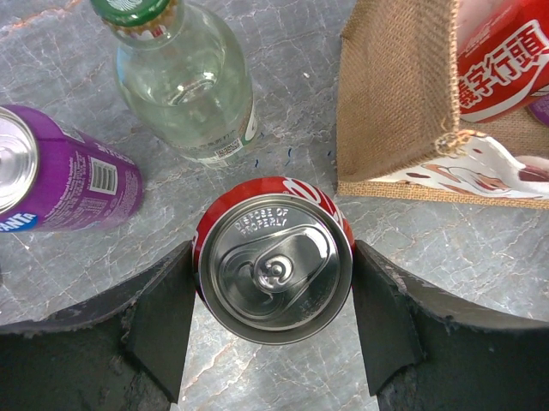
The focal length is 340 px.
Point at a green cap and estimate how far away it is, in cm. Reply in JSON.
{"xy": [129, 13], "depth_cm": 10.1}
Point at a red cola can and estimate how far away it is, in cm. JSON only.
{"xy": [273, 241], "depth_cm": 11.8}
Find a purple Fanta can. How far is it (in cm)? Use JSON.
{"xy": [65, 181], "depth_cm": 16.5}
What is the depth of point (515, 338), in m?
0.044
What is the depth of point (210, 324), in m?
0.257
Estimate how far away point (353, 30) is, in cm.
25.5
